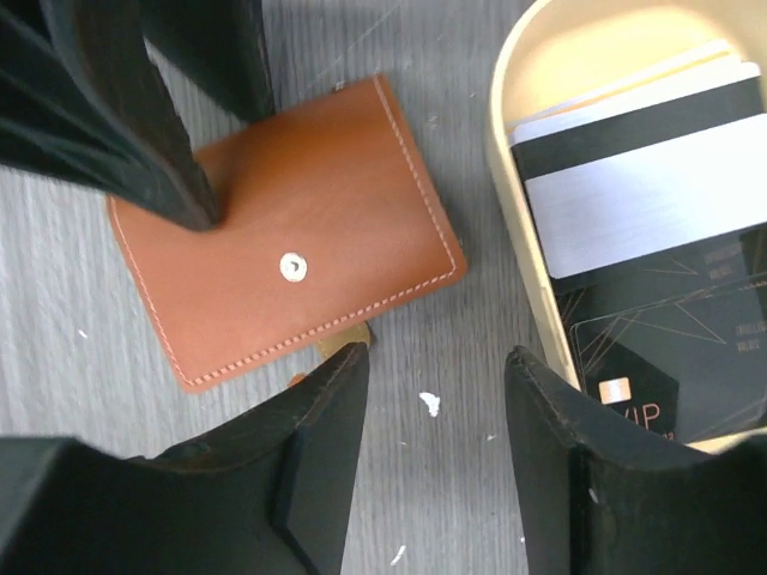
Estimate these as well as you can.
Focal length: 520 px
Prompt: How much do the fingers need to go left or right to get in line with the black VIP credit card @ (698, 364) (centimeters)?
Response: Something like 9.6 cm to the right.

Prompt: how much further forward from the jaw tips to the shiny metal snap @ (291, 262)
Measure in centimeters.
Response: Roughly 3.3 cm ahead of the tips.

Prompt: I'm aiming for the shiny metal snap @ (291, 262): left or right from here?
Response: Should be left.

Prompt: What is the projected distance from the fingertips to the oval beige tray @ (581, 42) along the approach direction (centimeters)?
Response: I'd say 9.9 cm.

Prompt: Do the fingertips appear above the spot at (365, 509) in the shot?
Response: Yes.

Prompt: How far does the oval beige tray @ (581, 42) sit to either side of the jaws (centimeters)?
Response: Roughly 5.1 cm to the right for the oval beige tray @ (581, 42).

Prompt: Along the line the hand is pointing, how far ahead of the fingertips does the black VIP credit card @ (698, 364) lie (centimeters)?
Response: Around 1.8 cm to go.

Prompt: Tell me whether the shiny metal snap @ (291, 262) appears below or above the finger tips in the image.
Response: The shiny metal snap @ (291, 262) appears above the finger tips in the image.

